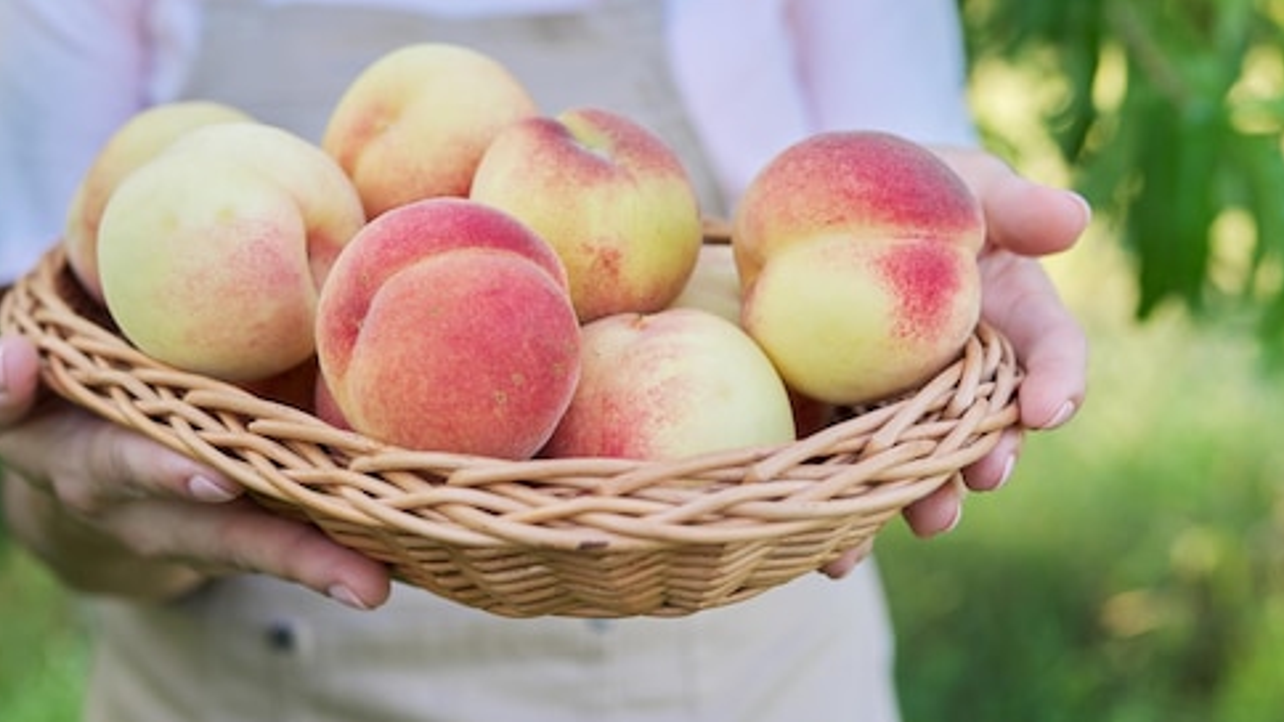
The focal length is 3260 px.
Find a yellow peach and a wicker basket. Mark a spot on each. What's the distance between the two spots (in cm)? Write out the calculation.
Yellow peach: at (226, 248), depth ≈ 103.1 cm
Wicker basket: at (542, 497), depth ≈ 94.9 cm
Gap in the image plane ≈ 12.1 cm
Depth gap = 103.1 − 94.9 = 8.2 cm
Straight-line distance = √(gap in the image plane² + depth gap²) = √(12.1² + 8.2²) = 14.6 cm
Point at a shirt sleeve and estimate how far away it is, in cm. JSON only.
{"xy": [43, 30], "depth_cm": 128.7}
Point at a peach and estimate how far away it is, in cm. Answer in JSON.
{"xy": [858, 264], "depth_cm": 101.9}
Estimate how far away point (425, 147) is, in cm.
108.5
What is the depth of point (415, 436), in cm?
97.9
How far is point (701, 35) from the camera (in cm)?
130.4
